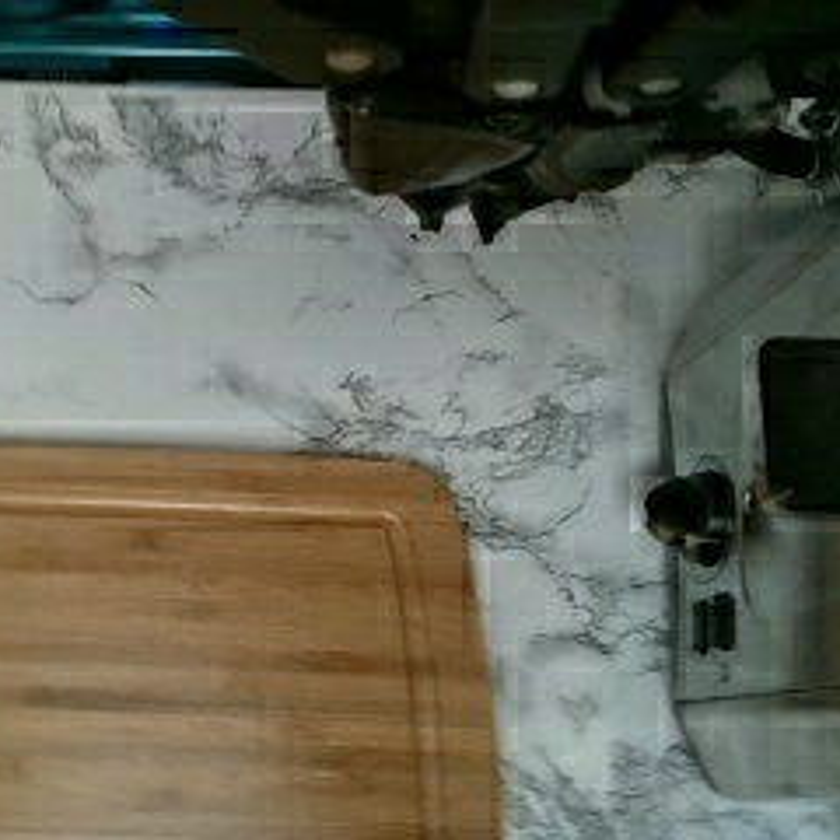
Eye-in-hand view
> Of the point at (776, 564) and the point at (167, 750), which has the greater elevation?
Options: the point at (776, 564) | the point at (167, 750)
the point at (776, 564)
